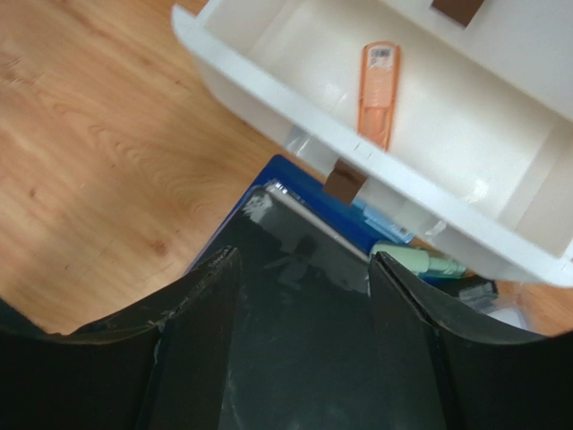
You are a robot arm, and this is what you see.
Could you estimate how far the point at (142, 30) is from the camera?
1: 38 centimeters 2: 77 centimeters
1
Estimate the camera's range to the point at (439, 348).
1: 7 centimeters 2: 4 centimeters
1
Quick sanity check: the point at (98, 184) more than 30 centimeters out from the camera?
1: Yes 2: No
1
farther from camera: the point at (166, 218) or the point at (455, 146)?
1: the point at (166, 218) 2: the point at (455, 146)
1
From this vantage point, how far off is the point at (13, 236)?
1: 14 centimeters 2: 36 centimeters 3: 23 centimeters 4: 57 centimeters
2
distance from camera to the point at (358, 141)?
1: 41 centimeters 2: 20 centimeters
2
